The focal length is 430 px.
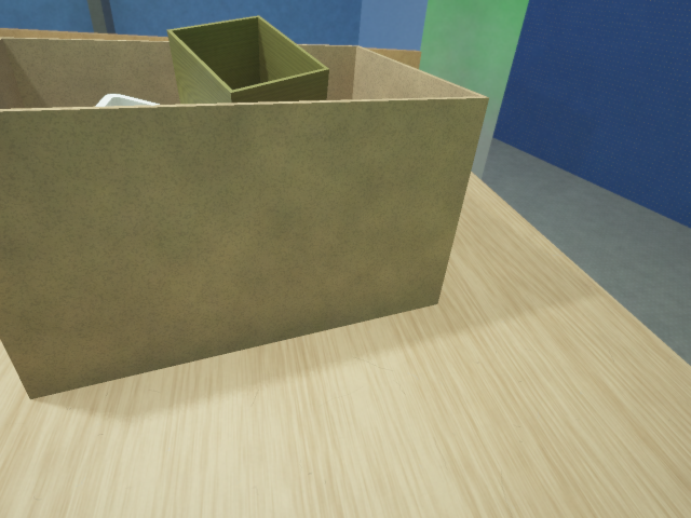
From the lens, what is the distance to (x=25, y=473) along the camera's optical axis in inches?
11.52

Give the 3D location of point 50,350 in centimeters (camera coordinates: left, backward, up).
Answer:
(22.0, -32.4, -6.8)

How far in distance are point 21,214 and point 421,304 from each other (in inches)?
13.96

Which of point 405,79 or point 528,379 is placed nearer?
point 528,379

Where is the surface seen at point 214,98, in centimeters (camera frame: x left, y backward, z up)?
(10.7, -35.3, 13.0)

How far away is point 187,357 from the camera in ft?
1.25

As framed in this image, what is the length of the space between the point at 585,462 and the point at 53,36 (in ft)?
3.71

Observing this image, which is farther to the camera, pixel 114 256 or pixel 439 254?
pixel 439 254

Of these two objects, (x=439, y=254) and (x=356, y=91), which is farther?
(x=356, y=91)

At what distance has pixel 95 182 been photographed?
0.27 metres

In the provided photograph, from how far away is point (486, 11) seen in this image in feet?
3.91

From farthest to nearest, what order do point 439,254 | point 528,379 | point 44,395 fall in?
point 439,254, point 528,379, point 44,395

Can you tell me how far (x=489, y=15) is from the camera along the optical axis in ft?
3.93

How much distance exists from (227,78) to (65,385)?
0.32m

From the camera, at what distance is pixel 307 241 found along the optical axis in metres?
0.36

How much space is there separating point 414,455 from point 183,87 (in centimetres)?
37.6

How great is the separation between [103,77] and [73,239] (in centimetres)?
26.0

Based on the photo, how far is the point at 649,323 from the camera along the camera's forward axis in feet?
5.38

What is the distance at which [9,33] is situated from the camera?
0.86 meters

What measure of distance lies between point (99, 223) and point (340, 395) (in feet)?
0.74

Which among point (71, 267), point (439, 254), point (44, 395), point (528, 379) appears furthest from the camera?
point (439, 254)

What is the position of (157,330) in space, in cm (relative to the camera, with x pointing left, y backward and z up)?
(15.3, -35.2, -5.8)

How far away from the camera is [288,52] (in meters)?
0.40
